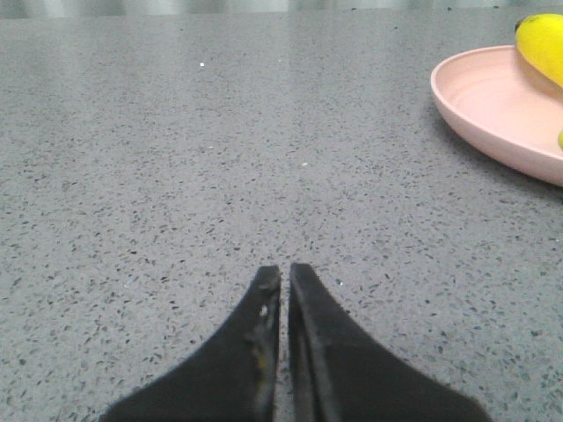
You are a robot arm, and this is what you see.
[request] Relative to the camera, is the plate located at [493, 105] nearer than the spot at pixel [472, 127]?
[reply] no
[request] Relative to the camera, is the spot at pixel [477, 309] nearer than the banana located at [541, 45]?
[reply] yes
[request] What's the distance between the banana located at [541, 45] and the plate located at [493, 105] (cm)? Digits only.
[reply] 5.4
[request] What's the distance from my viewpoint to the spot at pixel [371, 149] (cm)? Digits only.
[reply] 27.7
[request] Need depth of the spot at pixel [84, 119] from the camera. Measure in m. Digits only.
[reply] 0.319
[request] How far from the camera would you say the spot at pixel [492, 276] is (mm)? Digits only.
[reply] 186
